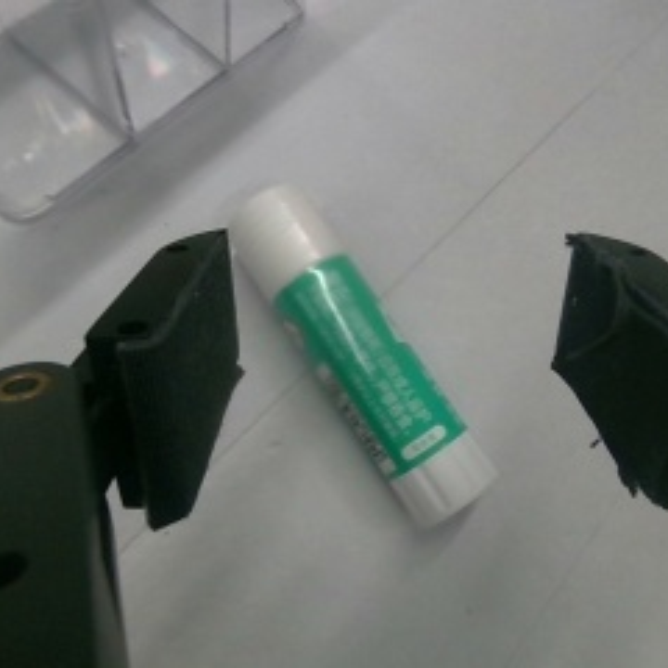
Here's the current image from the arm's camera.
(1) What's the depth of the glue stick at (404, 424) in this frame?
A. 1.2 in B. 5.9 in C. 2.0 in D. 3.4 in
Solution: B.
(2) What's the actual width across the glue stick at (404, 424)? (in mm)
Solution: 22 mm
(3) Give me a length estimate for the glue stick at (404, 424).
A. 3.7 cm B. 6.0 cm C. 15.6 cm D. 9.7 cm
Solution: D.
